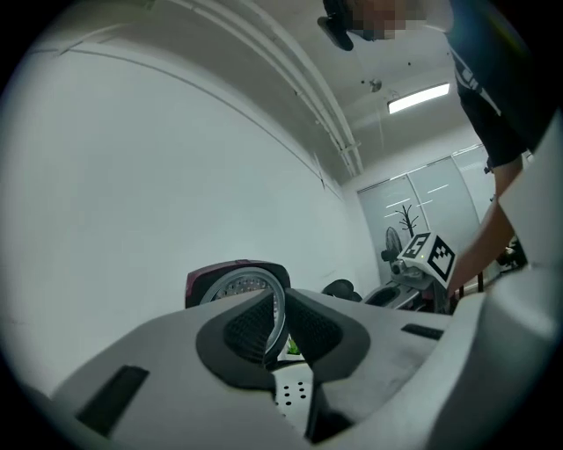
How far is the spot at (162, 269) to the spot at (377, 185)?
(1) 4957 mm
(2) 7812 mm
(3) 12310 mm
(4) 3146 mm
4
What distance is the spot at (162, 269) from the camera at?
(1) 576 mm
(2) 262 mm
2
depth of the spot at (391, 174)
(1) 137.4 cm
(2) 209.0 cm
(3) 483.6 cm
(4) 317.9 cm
2
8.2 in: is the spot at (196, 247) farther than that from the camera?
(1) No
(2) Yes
2
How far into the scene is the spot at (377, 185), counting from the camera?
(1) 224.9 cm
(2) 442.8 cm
1
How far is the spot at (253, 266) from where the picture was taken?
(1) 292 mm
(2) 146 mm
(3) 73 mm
1
